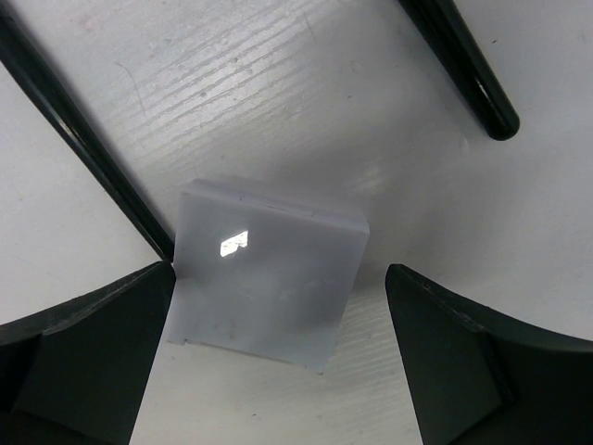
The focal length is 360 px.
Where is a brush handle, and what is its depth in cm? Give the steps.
Pixel: (88, 149)
Endpoints: (69, 144), (91, 128)
Apparent size = √((91 - 69)² + (144 - 128)²) = 27 px
True size ≈ 1.1 cm
Depth = focal length × true size / apparent size = 360 × 1.1 / 27 = 14.7 cm
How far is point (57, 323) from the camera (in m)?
0.083
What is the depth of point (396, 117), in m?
0.130
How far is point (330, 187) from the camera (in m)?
0.141
